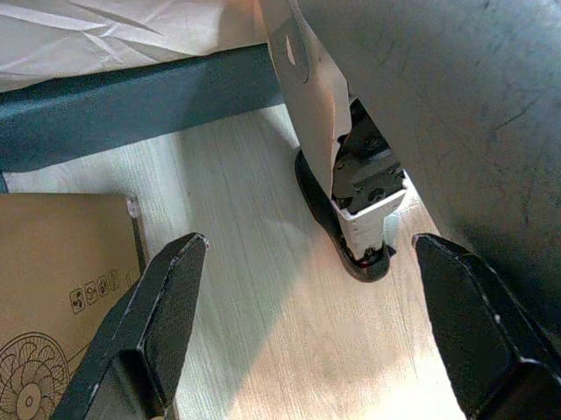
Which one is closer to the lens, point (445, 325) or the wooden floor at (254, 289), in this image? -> Point (445, 325) is closer to the camera.
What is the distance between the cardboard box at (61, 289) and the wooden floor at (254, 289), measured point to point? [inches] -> roughly 10.9in
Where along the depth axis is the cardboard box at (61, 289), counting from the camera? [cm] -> Roughly 28.5cm.
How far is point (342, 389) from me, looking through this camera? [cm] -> The depth is 51.0cm.
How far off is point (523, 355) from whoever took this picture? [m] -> Roughly 0.062m.
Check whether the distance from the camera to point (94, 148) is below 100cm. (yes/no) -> Yes
